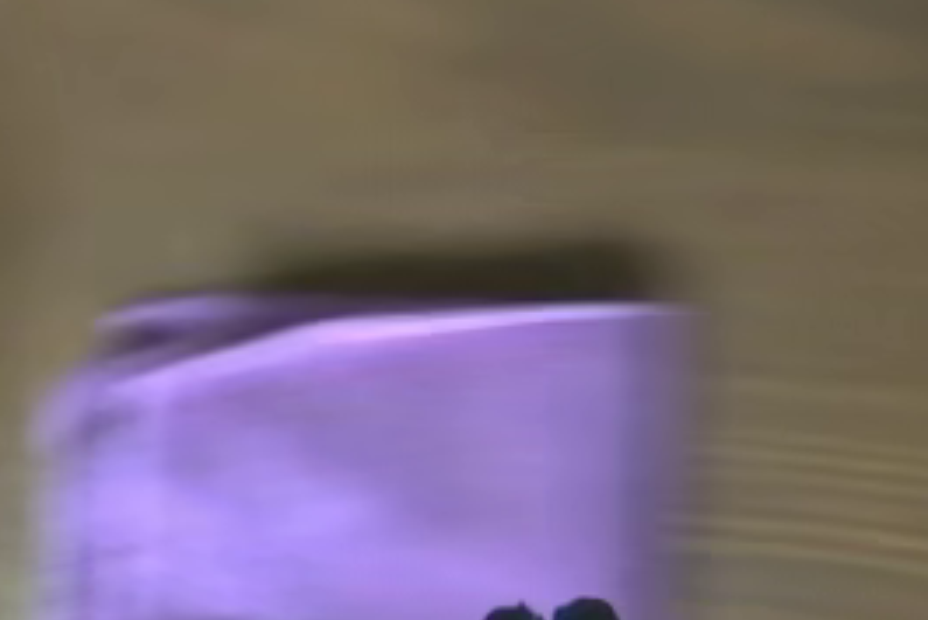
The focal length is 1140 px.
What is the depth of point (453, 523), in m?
0.31
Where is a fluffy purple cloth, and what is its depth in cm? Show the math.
Location: (351, 471)
Edges: (47, 532), (663, 532)
Size in pixels = 663 - 47 = 616 px
Real size: about 17.2 cm
Distance = focal length * real size / size in pixels = 1140 * 17.2 / 616 = 31.8 cm
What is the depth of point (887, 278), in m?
0.31
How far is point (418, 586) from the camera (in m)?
0.31
